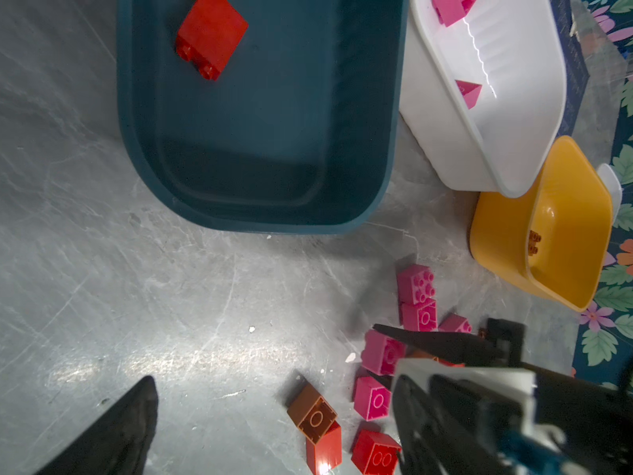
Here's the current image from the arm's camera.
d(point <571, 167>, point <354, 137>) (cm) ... 34.3
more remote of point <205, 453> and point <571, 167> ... point <571, 167>
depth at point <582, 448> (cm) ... 16.0
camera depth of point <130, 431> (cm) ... 7.1
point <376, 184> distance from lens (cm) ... 19.1
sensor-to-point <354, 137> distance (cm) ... 21.1
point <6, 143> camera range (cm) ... 12.3
